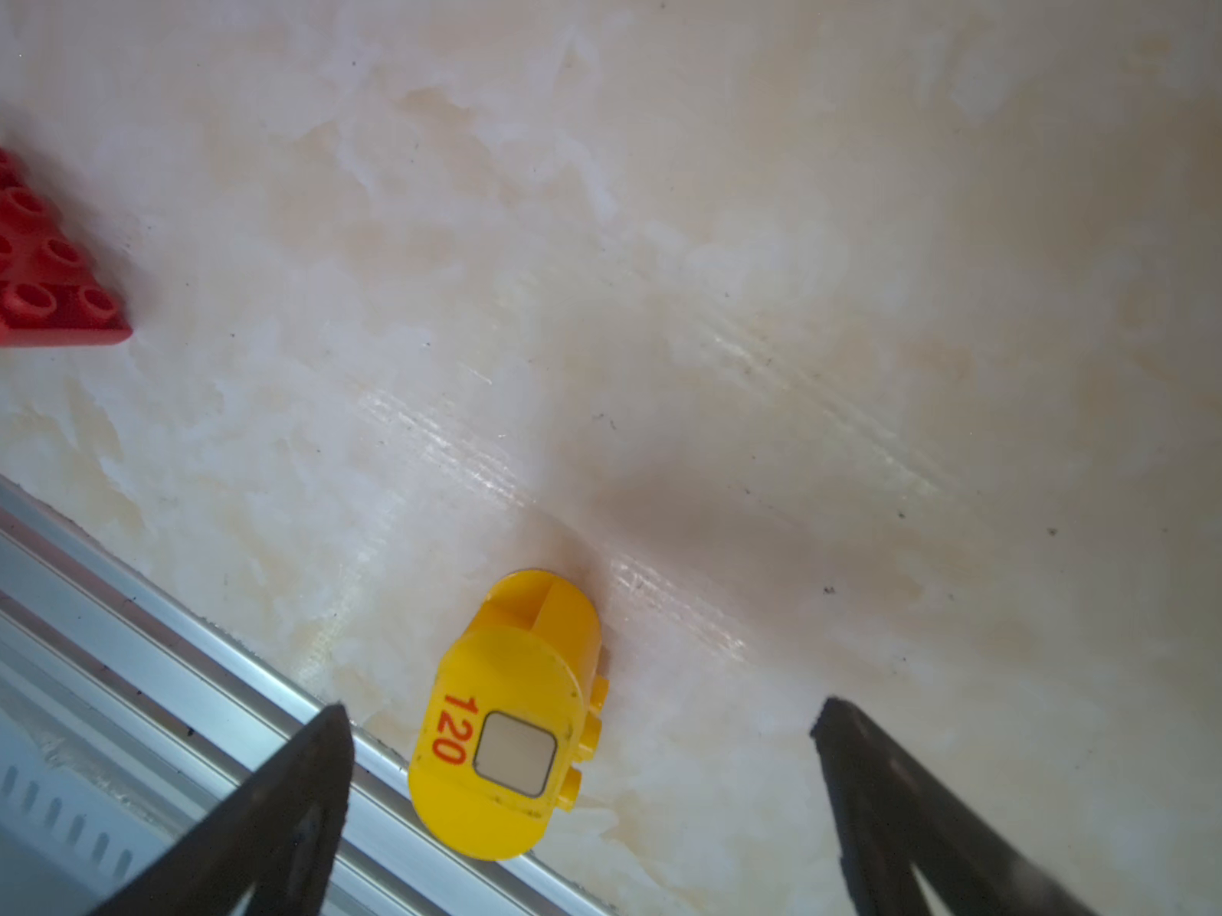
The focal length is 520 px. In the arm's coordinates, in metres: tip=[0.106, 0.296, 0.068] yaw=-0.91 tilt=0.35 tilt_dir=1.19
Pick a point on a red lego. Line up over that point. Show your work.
Red lego: at (38, 289)
Spot straight below the gripper: (613, 593)
Gap right in the picture ~ -0.154 m
Gap up in the picture ~ 0.080 m
Picture right, in the arm's axes = (cos(yaw), sin(yaw)) = (cos(-0.91), sin(-0.91)) = (0.614, -0.790)
Picture up, in the arm's axes = (-sin(yaw), cos(yaw)) = (0.790, 0.614)
Move = gap right * picture right + gap up * picture up = -0.154 * (0.614, -0.790) + 0.080 * (0.790, 0.614) = (-0.031, 0.171) m
New position = tip + move = (0.106, 0.296) + (-0.031, 0.171) = (0.075, 0.467) m
Length of the move = sqrt((-0.031)**2 + 0.171**2) = 0.174 m
Already lined up (within 0.02 m)? 0.174 >= 0.02, so no
